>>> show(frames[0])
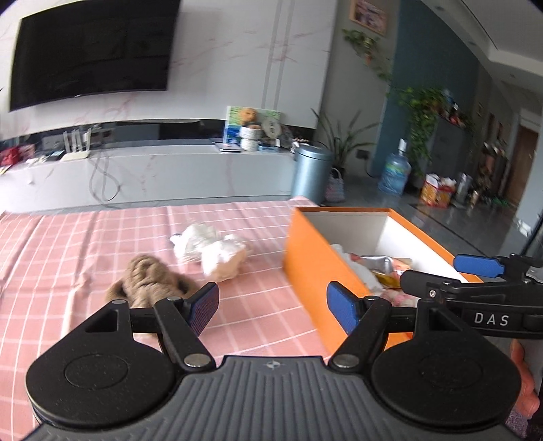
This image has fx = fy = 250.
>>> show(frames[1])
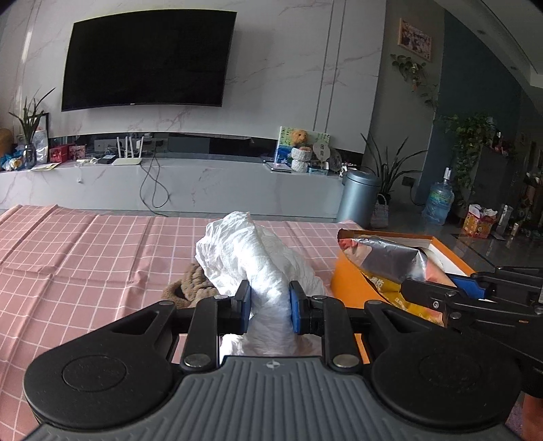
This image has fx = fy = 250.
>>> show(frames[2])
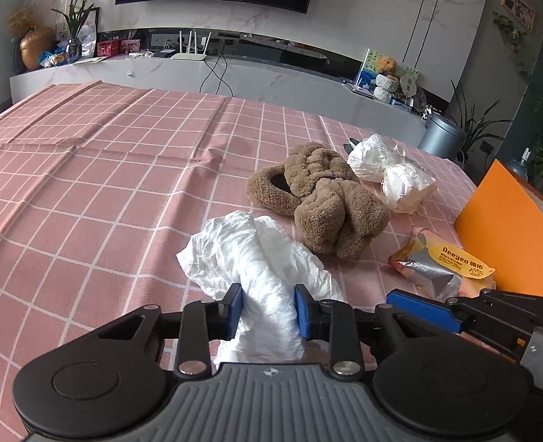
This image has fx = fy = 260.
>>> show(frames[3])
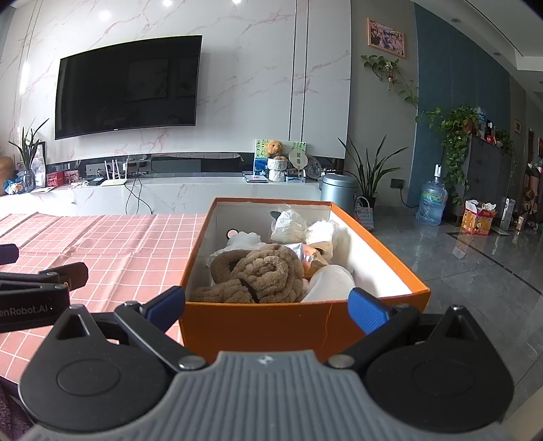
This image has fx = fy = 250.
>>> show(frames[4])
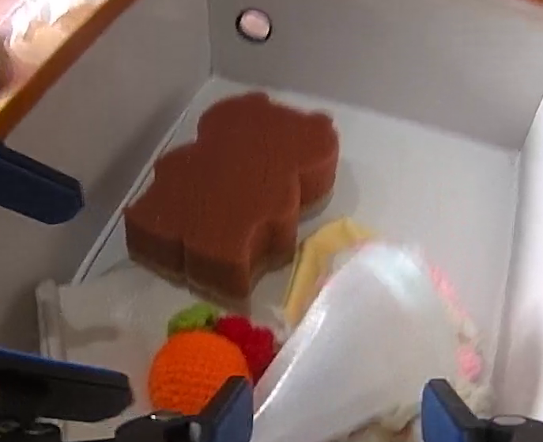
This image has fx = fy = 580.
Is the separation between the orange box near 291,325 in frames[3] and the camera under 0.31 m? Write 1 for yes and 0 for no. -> 1
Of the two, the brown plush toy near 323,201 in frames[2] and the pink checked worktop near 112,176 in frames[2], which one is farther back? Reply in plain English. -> As for the brown plush toy near 323,201 in frames[2] and the pink checked worktop near 112,176 in frames[2], the farther away is the pink checked worktop.
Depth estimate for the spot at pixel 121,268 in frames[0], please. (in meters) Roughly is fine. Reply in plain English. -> Looking through the camera, the spot at pixel 121,268 in frames[0] is about 0.4 m away.
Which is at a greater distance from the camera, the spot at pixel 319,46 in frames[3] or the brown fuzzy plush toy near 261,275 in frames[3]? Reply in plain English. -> Comparing how far the spot at pixel 319,46 in frames[3] and the brown fuzzy plush toy near 261,275 in frames[3] are from the camera, the farther is the spot at pixel 319,46 in frames[3].
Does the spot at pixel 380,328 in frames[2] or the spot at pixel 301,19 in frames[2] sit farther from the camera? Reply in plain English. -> Comparing how far the spot at pixel 380,328 in frames[2] and the spot at pixel 301,19 in frames[2] are from the camera, the farther is the spot at pixel 301,19 in frames[2].
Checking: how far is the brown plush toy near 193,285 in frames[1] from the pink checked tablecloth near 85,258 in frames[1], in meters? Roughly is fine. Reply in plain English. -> Measured point to point, the brown plush toy near 193,285 in frames[1] and the pink checked tablecloth near 85,258 in frames[1] are 0.3 m apart.
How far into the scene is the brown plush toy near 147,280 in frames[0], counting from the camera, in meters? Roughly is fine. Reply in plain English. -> The brown plush toy near 147,280 in frames[0] has a depth from the camera of 0.3 m.
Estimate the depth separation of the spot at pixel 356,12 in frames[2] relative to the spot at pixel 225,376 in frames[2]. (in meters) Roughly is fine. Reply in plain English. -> Along the depth axis, the spot at pixel 356,12 in frames[2] lies beyond the spot at pixel 225,376 in frames[2] by 1.1 m.
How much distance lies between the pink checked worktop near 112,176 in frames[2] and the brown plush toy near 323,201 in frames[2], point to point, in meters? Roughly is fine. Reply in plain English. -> The straight-line distance between the pink checked worktop near 112,176 in frames[2] and the brown plush toy near 323,201 in frames[2] is 0.2 m.
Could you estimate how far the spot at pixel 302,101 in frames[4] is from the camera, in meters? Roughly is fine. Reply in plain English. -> From where the picture was taken, the spot at pixel 302,101 in frames[4] is about 0.4 m away.
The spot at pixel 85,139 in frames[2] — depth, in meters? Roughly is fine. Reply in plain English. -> Seen from the camera, the spot at pixel 85,139 in frames[2] lies at a depth of 0.3 m.
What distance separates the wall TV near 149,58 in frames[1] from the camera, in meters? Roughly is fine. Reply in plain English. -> The camera is separated from the wall TV near 149,58 in frames[1] by 1.2 m.
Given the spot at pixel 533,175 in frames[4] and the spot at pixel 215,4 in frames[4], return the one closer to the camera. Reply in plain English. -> Looking at the spot at pixel 533,175 in frames[4] and the spot at pixel 215,4 in frames[4], what sits nearer the lens is the spot at pixel 533,175 in frames[4].
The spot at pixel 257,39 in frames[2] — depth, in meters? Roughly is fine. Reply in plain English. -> Along the camera's viewing axis, the spot at pixel 257,39 in frames[2] is 1.3 m out.
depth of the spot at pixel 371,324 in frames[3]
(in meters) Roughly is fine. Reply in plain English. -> The estimated depth of the spot at pixel 371,324 in frames[3] from the camera is 0.1 m.
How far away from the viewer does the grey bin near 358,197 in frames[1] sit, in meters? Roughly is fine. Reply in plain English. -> Along the camera's viewing axis, the grey bin near 358,197 in frames[1] is 1.6 m out.
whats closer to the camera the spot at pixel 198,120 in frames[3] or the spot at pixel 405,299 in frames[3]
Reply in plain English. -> In the comparison between the spot at pixel 198,120 in frames[3] and the spot at pixel 405,299 in frames[3], the closer to the camera is the spot at pixel 405,299 in frames[3].
